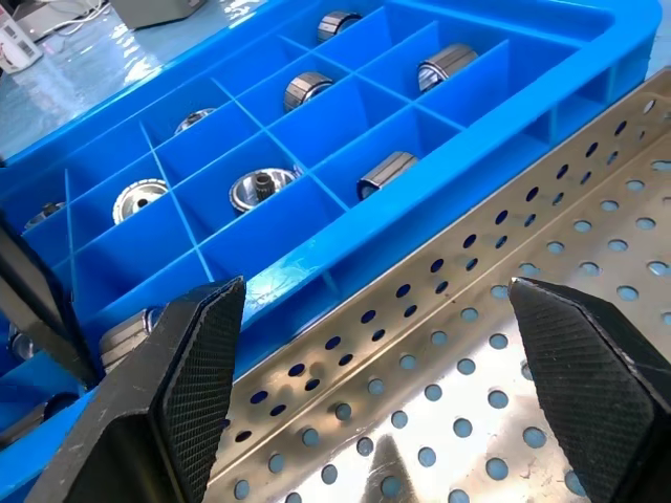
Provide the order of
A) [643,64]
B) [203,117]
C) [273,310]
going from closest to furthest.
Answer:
[273,310] < [643,64] < [203,117]

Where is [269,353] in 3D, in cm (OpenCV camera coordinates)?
(-1.8, 3.1, 12.8)

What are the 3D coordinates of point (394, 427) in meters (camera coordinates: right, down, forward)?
(0.022, 0.060, 0.141)

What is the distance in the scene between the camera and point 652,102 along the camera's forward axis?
6.32 inches

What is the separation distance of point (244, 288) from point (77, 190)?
0.213 meters

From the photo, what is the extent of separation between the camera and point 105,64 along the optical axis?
0.520 m

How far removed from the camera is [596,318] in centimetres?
7.2

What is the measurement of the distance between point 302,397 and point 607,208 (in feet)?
0.467

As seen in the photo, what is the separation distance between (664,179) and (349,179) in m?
0.128

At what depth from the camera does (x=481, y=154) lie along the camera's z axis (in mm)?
127

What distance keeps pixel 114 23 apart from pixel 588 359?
0.778m

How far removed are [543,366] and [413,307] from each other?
6.7 centimetres

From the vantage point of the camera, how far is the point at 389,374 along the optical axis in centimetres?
15.2

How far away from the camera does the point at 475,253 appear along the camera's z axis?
0.506 feet

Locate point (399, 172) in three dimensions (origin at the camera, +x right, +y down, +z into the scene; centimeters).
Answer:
(2.8, -3.2, 16.4)

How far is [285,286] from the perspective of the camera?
119 mm

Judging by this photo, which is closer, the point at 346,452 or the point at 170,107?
the point at 346,452

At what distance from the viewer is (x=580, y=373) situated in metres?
0.074

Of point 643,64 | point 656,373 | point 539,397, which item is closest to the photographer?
point 656,373

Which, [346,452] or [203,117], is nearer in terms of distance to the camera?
[346,452]

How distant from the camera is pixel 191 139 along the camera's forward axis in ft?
0.789

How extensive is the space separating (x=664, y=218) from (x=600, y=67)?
6.5 centimetres

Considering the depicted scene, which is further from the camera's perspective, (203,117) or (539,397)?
(203,117)
